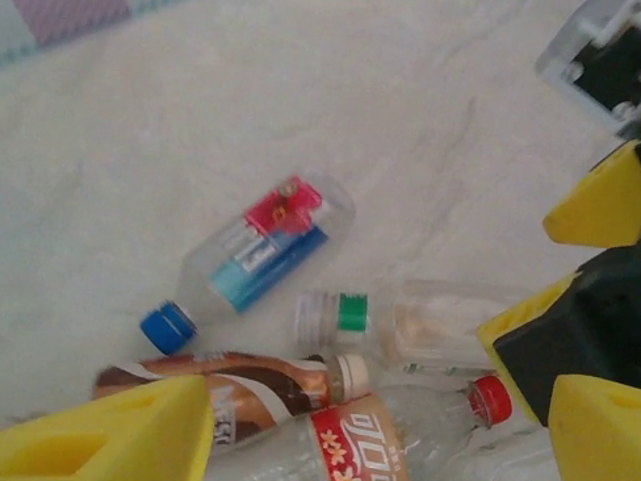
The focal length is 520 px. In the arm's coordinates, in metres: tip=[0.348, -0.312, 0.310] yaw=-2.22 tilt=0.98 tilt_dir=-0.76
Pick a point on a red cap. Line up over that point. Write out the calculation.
Red cap: at (491, 402)
Spot straight below the gripper: (317, 470)
Gap right in the image ≈ 0.112 m
Gap up in the image ≈ 0.040 m
Image right, in the arm's axes = (cos(yaw), sin(yaw)) = (cos(-2.22), sin(-2.22)) = (-0.605, -0.797)
Image up, in the arm's axes = (-sin(yaw), cos(yaw)) = (0.797, -0.605)
Move = gap right * image right + gap up * image up = 0.112 * (-0.605, -0.797) + 0.040 * (0.797, -0.605) = (-0.036, -0.113) m
Goal = tip + move = (0.348, -0.312) + (-0.036, -0.113) = (0.312, -0.425) m
Distance to move = sqrt((-0.036)^2 + (-0.113)^2) = 0.119 m
Lined up before the move (within 0.02 m)? 0.119 >= 0.02, so no
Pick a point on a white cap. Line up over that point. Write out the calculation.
White cap: at (353, 367)
Spot straight below the gripper: (317, 470)
Gap right in the image ≈ 0.021 m
Gap up in the image ≈ 0.063 m
Image right, in the arm's axes = (cos(yaw), sin(yaw)) = (cos(-2.22), sin(-2.22)) = (-0.605, -0.797)
Image up, in the arm's axes = (-sin(yaw), cos(yaw)) = (0.797, -0.605)
Move = gap right * image right + gap up * image up = 0.021 * (-0.605, -0.797) + 0.063 * (0.797, -0.605) = (0.038, -0.055) m
Goal = tip + move = (0.348, -0.312) + (0.038, -0.055) = (0.386, -0.367) m
Distance to move = sqrt(0.038^2 + (-0.055)^2) = 0.067 m
Lined up before the move (within 0.02 m)? 0.067 >= 0.02, so no
